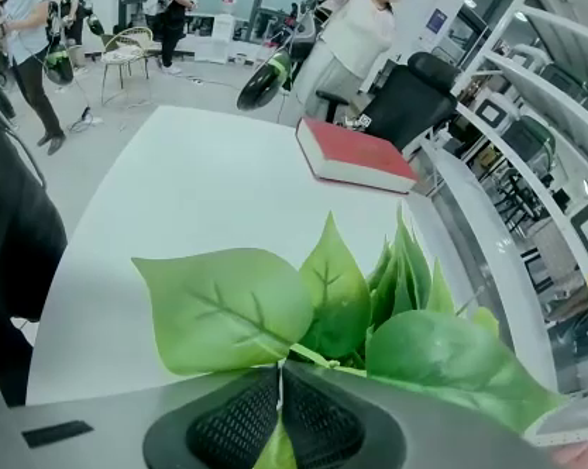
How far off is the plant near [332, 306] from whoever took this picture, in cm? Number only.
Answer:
11.2
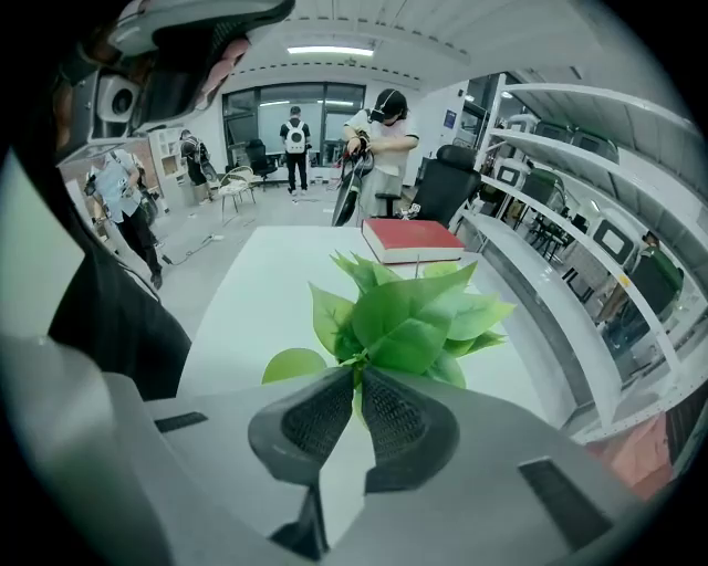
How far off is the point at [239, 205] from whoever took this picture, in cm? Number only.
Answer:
264.1
